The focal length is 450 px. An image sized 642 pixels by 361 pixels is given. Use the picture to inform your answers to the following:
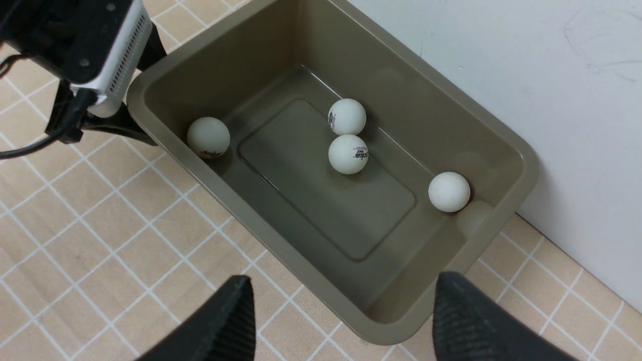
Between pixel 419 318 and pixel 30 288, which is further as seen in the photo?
pixel 30 288

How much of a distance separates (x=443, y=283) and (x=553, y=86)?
30.5 cm

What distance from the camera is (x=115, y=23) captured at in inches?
12.03

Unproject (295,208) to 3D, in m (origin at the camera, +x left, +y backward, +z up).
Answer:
(0.035, -0.449, -0.019)

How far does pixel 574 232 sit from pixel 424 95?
198mm

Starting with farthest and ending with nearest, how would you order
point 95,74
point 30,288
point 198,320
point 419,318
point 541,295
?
point 541,295 > point 30,288 > point 419,318 > point 95,74 > point 198,320

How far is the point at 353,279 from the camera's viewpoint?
42.7 centimetres

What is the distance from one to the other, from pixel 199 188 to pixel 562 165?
33.6cm

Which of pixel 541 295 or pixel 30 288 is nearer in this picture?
pixel 30 288

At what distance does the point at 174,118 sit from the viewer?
435 mm

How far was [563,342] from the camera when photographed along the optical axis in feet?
1.41

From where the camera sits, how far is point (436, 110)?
432 millimetres

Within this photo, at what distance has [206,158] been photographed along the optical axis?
1.486ft

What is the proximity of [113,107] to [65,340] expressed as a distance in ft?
0.66

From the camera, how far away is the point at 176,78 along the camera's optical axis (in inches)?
16.07

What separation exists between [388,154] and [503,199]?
0.14 metres

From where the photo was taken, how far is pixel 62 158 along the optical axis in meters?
0.44

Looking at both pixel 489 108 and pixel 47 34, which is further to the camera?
pixel 489 108

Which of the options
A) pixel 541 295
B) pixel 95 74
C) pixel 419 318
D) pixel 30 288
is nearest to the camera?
pixel 95 74

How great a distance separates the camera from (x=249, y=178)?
0.46 m

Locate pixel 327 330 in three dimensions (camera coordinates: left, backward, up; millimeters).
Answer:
(3, -406, -126)

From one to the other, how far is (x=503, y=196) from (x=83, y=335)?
0.37m

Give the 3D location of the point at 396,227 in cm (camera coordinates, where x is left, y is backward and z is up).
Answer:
(-6.6, -45.3, -3.8)
